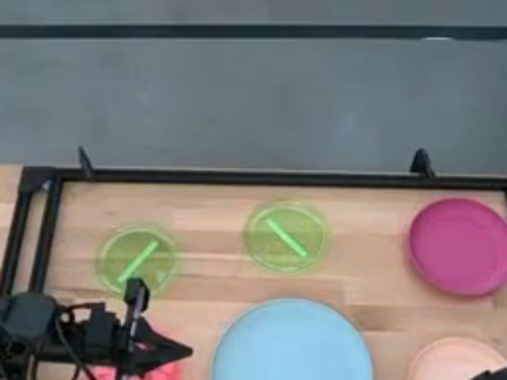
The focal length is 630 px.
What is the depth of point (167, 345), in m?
0.823
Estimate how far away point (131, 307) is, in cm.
83.8
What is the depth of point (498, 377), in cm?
73.5
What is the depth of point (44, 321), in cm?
74.8
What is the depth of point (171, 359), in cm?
82.7
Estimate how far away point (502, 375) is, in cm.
73.3
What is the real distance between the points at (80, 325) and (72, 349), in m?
0.033
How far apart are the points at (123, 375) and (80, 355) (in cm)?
6.1
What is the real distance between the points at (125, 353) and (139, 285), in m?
0.090
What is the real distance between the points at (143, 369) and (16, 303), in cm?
18.0
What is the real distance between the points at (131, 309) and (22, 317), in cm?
14.0
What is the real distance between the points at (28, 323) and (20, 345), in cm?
8.0
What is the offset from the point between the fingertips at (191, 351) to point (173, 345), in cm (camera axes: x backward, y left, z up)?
0.5, 2.3, 0.8
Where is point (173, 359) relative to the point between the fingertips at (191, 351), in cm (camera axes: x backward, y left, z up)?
-0.1, 2.4, -1.1
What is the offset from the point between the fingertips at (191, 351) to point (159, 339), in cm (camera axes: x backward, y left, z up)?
0.4, 4.1, 1.6
